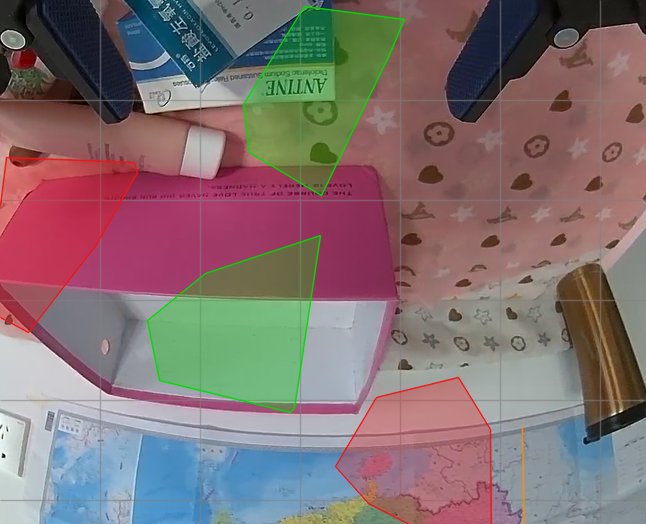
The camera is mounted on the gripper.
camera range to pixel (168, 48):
0.133 m.
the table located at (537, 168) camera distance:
0.245 m.
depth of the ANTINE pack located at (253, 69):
0.166 m.
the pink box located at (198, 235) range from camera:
0.211 m.
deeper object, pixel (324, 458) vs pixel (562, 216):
Pixel (324, 458).
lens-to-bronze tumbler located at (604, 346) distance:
0.320 m.
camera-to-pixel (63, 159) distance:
0.232 m.
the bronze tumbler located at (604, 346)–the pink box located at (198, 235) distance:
0.408 m.
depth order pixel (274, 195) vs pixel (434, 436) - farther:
Pixel (434, 436).
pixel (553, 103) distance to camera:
0.201 m.
